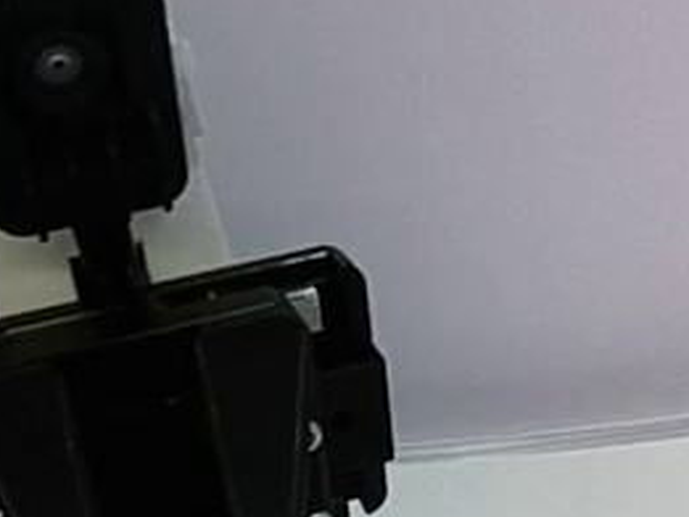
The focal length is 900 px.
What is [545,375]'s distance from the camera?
0.681 metres

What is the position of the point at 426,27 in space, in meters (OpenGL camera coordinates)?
(0.051, 0.138, -0.532)

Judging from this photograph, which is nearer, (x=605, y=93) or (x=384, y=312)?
(x=605, y=93)

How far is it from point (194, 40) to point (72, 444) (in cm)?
41.9

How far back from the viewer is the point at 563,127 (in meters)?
0.572

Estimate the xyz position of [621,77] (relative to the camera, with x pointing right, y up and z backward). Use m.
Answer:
(0.180, 0.114, -0.556)

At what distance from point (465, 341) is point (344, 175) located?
164 mm

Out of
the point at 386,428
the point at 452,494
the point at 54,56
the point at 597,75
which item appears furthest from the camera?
the point at 452,494

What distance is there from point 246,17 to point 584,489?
0.382 m

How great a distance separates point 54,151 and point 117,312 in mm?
42

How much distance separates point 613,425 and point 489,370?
11.5cm

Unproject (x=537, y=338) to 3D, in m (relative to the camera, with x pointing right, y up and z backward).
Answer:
(0.144, -0.059, -0.662)

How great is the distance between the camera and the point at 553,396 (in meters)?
0.693

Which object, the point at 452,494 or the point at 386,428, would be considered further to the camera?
the point at 452,494

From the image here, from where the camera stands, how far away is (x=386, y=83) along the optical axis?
54.9cm

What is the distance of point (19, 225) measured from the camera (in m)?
0.146

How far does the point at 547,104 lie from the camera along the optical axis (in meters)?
0.563

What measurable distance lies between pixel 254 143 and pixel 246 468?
1.450 ft

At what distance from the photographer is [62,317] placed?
17.3cm

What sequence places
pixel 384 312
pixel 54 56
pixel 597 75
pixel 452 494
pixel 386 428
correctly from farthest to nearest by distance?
pixel 384 312
pixel 452 494
pixel 597 75
pixel 386 428
pixel 54 56

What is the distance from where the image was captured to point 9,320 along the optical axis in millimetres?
176

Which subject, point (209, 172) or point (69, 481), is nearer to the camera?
point (69, 481)

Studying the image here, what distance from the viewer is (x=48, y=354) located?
15.6cm
